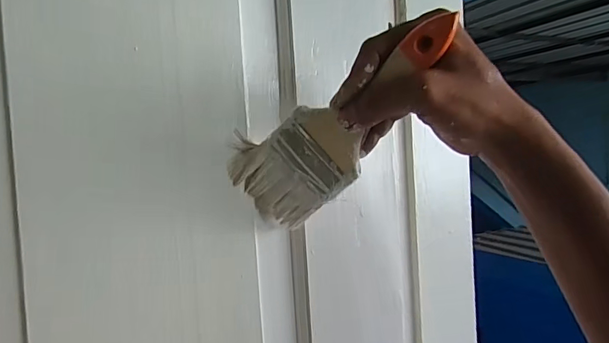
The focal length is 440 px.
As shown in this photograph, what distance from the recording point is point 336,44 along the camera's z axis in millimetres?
417

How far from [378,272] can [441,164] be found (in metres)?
0.150

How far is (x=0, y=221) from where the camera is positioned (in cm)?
30.8

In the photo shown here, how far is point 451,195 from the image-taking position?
1.683ft

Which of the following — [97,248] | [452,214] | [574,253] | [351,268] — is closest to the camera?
[574,253]

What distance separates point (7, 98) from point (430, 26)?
300 millimetres

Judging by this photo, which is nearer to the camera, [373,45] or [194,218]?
[373,45]

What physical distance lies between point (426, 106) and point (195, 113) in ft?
0.617

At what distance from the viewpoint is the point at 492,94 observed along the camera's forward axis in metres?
0.281

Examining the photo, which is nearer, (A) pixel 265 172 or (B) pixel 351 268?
(A) pixel 265 172

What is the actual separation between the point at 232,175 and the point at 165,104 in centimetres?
8.1

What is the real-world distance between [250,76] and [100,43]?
4.84 inches

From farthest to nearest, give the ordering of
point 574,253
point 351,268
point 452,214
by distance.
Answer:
1. point 452,214
2. point 351,268
3. point 574,253

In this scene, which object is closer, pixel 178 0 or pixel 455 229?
pixel 178 0

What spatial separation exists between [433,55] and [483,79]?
0.112 feet

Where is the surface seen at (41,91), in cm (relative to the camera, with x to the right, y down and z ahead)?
(-19.5, -6.0, 31.8)

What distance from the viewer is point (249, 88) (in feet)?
1.261

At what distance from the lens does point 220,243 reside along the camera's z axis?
0.374m

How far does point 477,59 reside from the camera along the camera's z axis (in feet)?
0.917

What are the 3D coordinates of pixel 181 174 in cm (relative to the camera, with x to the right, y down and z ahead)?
(-10.3, 0.3, 36.0)

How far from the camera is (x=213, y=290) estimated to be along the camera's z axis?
370 millimetres

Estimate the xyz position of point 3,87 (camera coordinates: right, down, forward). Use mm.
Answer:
(-218, -61, 309)

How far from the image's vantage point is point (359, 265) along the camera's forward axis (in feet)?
1.408
